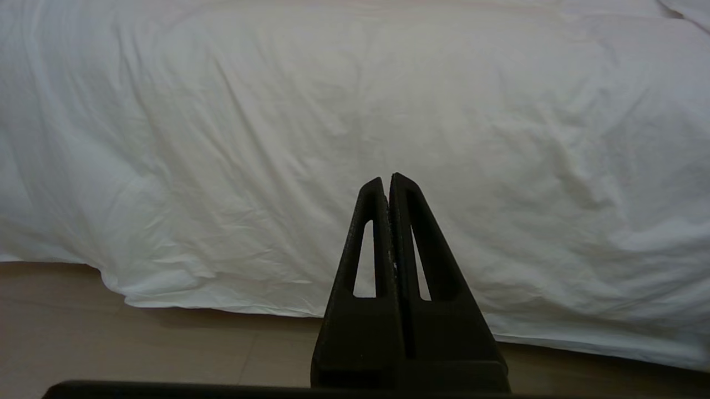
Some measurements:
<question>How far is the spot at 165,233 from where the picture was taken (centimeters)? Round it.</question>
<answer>57 centimeters</answer>
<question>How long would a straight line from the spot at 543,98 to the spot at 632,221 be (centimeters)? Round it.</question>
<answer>19 centimeters</answer>
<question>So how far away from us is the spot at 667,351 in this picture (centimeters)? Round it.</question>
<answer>53 centimeters</answer>
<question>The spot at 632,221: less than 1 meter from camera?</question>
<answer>yes</answer>
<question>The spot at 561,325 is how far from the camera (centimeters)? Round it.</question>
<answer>54 centimeters</answer>
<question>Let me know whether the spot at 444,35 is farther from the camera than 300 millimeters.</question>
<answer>yes</answer>
